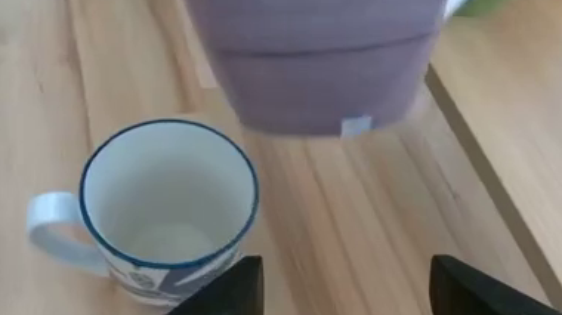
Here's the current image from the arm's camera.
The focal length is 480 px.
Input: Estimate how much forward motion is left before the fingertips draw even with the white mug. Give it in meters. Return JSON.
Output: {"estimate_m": 0.214}
